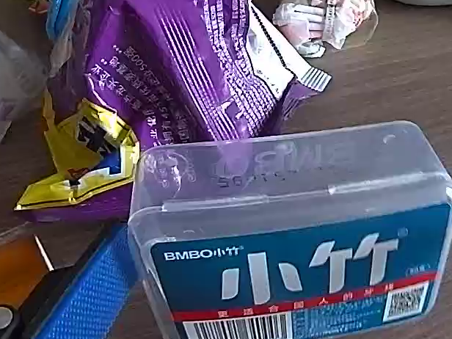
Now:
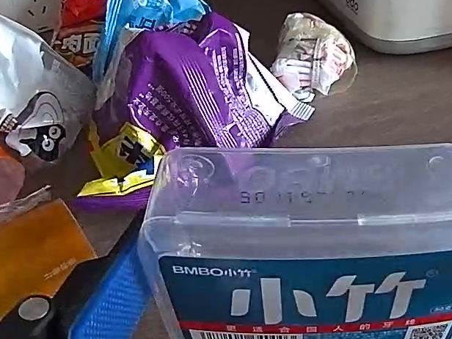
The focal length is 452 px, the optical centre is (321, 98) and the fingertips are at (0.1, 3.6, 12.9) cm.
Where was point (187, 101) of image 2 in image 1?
[167, 69]
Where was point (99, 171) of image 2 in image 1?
[53, 161]
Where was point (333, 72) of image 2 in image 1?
[350, 22]
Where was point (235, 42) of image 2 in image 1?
out of view
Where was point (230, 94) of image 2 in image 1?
[226, 58]
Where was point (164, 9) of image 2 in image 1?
out of view
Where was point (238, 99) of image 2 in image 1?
[236, 64]
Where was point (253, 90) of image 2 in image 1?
[255, 52]
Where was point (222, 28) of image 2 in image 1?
out of view
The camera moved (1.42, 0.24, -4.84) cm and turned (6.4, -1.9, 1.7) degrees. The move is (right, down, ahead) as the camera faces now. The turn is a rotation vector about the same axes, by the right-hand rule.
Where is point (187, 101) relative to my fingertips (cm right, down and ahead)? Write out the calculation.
In image 1: (167, 69)
Lens distortion: too large to triangulate
Estimated depth ~ 19.2 cm
Right of the camera ~ -5.9 cm
Down from the camera ~ 0.1 cm
Offset = (right, down, depth) - fingertips = (-5.9, 0.1, 19.2) - (0.1, 3.6, 12.9) = (-6.0, -3.5, 6.3) cm
Between the fingers? no
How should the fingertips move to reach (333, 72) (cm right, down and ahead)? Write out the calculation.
In image 1: (350, 22)
Lens distortion: small
With the camera's turn undone = (350, 22) rotated by (-6.4, 1.9, -1.7) degrees = (363, 72)
Parallax in x = 363 - 333 = 30 px
Pixels from centre = 363 - 321 = 42 px
Depth = (focal length * move right - pixels from centre * move ahead) / parallax = (452 * 1.42 - 42 * (-4.84)) / 30 = (641.84 - (-203.28)) / 30 = 845.12 / 30 = 28.2 cm
Right of the camera = (x - centre x) * depth / focal length = (333 - 321) * 28.2 / 452 = 0.7 cm
Down from the camera = (y - centre y) * depth / focal length = (72 - 98) * 28.2 / 452 = -1.6 cm
Offset = (right, down, depth) - fingertips = (0.7, -1.6, 28.2) - (0.1, 3.6, 12.9) = (0.6, -5.2, 15.3) cm
Between the fingers? no
